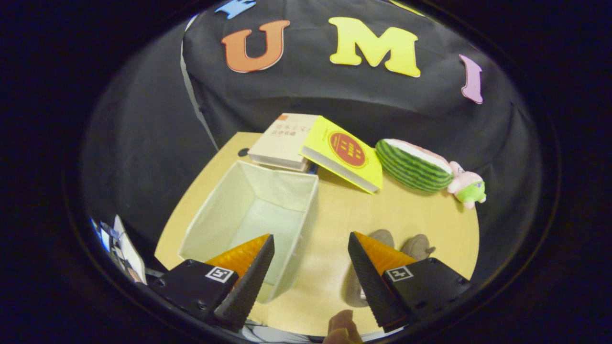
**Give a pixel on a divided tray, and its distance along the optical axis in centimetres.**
I don't see a divided tray.

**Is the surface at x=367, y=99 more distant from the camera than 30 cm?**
yes

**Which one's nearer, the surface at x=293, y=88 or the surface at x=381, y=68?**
the surface at x=381, y=68

